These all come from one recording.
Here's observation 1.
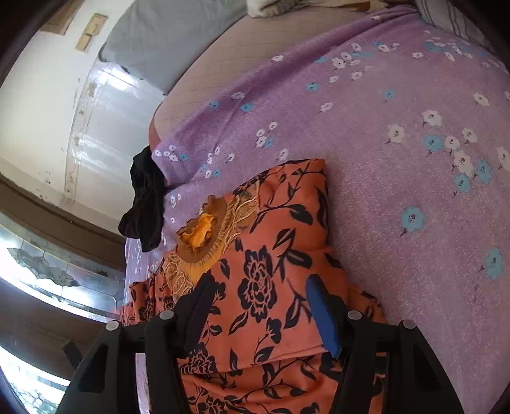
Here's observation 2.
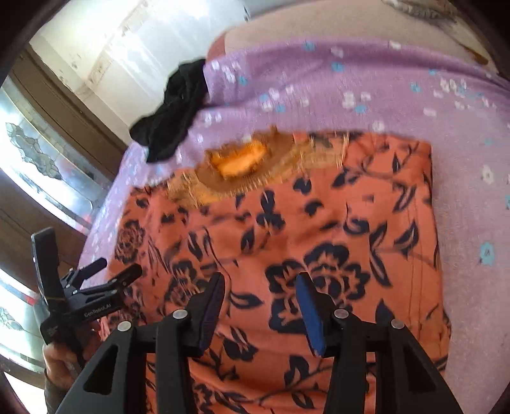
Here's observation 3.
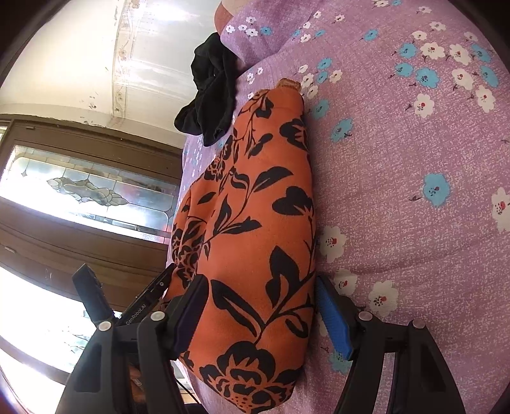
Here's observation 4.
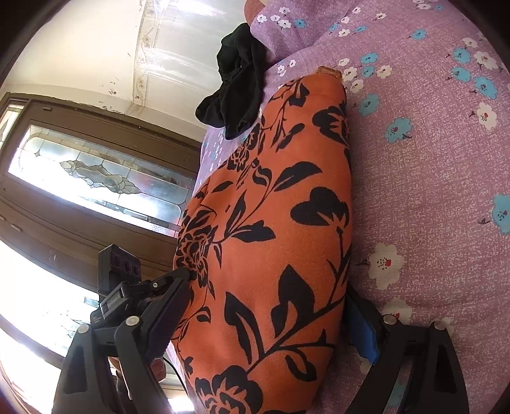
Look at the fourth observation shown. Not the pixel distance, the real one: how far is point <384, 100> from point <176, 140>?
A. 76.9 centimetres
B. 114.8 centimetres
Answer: B. 114.8 centimetres
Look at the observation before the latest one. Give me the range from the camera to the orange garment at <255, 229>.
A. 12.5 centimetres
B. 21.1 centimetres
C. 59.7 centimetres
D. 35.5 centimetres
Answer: A. 12.5 centimetres
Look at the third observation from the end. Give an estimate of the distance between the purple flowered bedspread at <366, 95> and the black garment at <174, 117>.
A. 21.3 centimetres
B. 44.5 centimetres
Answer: B. 44.5 centimetres
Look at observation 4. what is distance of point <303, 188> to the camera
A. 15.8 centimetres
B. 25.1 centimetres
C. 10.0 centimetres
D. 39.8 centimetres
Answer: C. 10.0 centimetres
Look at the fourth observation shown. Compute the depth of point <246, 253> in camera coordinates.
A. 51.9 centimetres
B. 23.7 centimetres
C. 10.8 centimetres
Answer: C. 10.8 centimetres
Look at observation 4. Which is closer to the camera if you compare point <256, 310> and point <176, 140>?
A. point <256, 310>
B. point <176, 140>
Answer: A. point <256, 310>
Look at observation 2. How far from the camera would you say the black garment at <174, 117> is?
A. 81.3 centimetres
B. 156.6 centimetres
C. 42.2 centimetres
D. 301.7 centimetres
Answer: C. 42.2 centimetres
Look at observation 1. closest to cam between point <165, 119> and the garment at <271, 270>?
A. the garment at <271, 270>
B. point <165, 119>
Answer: A. the garment at <271, 270>
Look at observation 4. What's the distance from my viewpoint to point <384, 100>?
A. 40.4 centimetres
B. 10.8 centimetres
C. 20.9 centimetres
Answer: B. 10.8 centimetres
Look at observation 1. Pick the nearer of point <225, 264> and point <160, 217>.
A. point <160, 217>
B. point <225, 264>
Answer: B. point <225, 264>
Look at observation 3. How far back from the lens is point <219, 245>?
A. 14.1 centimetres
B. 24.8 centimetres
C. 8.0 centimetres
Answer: A. 14.1 centimetres
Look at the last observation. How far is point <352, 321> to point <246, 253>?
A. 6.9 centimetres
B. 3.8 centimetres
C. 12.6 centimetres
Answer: A. 6.9 centimetres
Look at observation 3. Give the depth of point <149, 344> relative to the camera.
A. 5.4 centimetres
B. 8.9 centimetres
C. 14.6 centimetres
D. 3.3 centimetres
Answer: A. 5.4 centimetres
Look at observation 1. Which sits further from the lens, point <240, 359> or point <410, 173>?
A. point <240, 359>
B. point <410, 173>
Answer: A. point <240, 359>
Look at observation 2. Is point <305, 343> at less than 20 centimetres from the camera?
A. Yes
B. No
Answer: A. Yes
